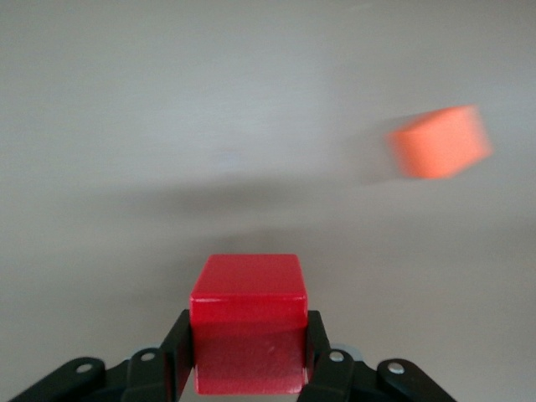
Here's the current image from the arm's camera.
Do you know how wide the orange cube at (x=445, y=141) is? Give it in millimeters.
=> ~63 millimeters
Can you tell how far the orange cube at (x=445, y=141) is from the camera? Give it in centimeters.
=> ~28.2 centimeters
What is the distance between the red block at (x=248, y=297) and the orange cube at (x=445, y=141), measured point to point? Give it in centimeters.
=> ~23.8 centimeters
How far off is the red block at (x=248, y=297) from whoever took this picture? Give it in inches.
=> ~5.4 inches
